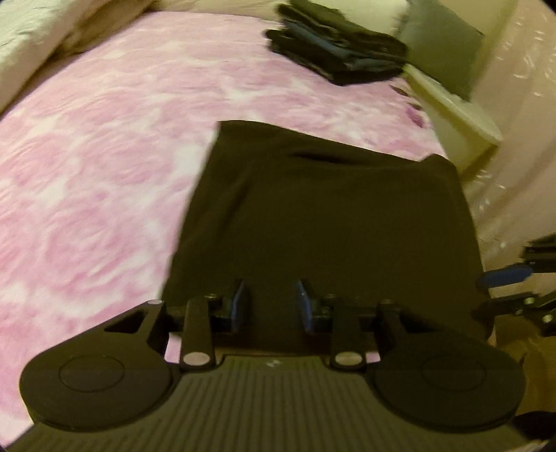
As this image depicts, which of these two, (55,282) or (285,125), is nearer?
(55,282)

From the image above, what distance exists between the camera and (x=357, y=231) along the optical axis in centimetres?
21.3

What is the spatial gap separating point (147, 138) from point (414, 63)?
988mm

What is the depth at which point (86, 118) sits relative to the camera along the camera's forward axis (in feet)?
0.924

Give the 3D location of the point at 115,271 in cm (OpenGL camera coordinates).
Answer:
(-14.1, -4.1, -19.6)

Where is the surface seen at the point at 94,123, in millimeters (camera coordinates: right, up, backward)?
(-254, 143, -279)

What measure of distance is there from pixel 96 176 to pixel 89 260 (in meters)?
0.103

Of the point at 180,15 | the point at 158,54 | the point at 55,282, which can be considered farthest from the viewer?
the point at 180,15

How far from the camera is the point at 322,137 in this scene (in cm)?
34.7

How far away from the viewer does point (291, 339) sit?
0.163 m

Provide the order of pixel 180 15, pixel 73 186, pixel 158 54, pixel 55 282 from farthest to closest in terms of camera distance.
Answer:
pixel 180 15, pixel 158 54, pixel 73 186, pixel 55 282

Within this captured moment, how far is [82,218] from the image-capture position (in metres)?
0.210

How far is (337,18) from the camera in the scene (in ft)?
1.386

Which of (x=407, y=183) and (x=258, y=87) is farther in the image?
(x=258, y=87)

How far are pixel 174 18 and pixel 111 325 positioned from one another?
0.904 m

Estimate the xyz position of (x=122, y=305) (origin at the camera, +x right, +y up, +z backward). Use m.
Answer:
(-0.127, -0.067, -0.184)

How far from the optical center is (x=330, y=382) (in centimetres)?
5.2

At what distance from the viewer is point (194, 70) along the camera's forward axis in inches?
15.74

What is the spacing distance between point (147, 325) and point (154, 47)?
2.001 ft

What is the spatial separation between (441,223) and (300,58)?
0.455 m

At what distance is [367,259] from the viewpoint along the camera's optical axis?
7.80 inches

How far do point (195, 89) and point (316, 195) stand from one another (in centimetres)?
28.0

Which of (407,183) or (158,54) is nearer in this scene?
(407,183)
